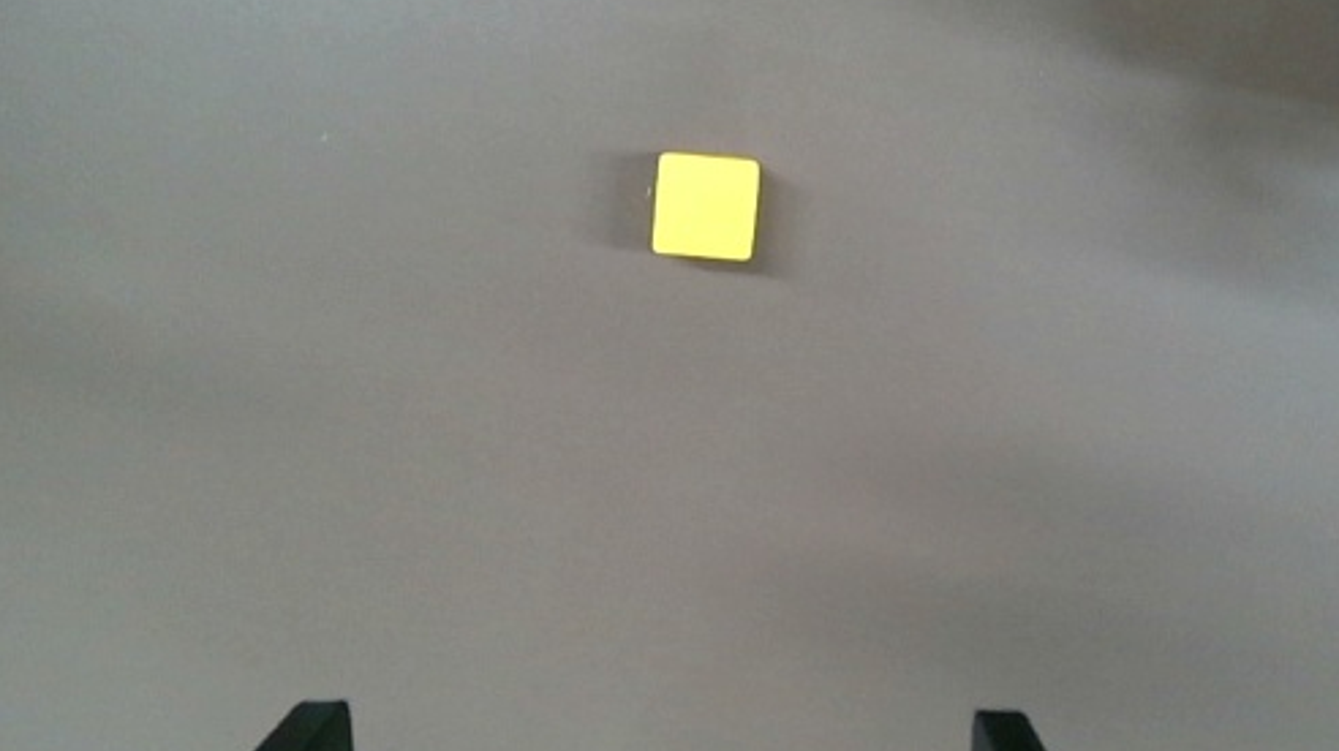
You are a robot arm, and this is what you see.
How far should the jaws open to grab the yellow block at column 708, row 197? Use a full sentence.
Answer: The span of the yellow block at column 708, row 197 from edge to edge is 1.9 inches.
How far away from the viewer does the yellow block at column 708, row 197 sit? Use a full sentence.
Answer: The distance from the camera to the yellow block at column 708, row 197 comes out to 20.6 inches.
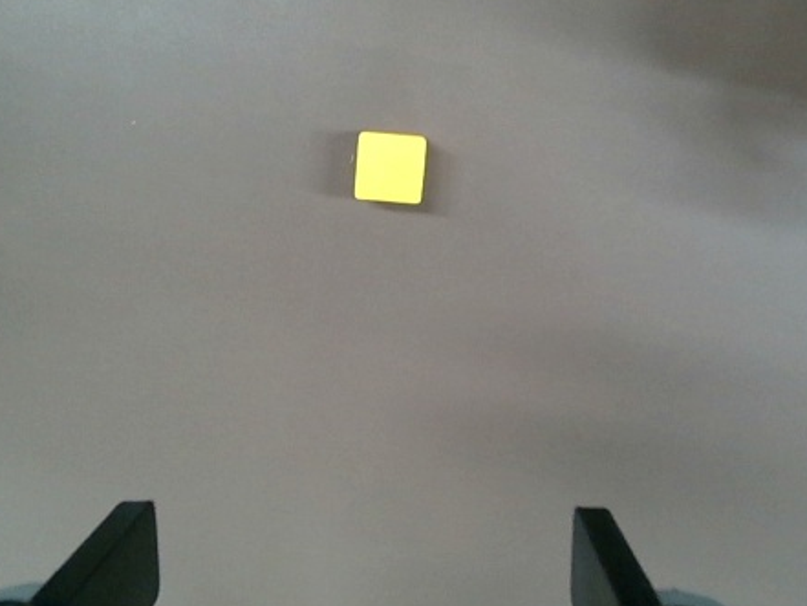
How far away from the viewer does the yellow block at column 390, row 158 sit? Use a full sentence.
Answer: The distance from the camera to the yellow block at column 390, row 158 comes out to 20.5 inches.
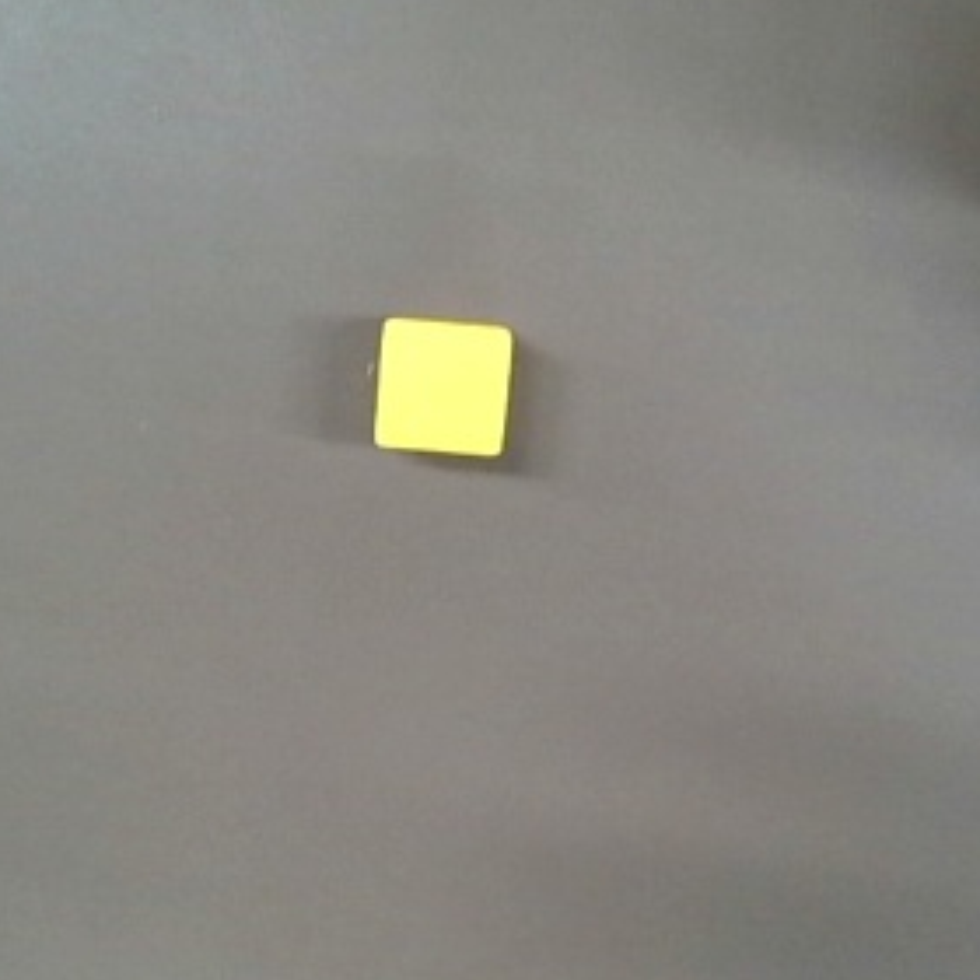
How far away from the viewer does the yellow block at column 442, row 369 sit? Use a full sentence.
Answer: The distance from the camera to the yellow block at column 442, row 369 comes out to 20.5 inches.
